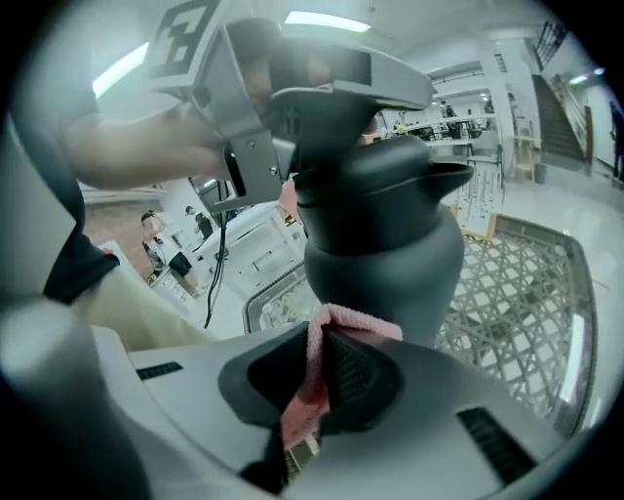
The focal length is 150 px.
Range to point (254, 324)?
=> 31.5 cm
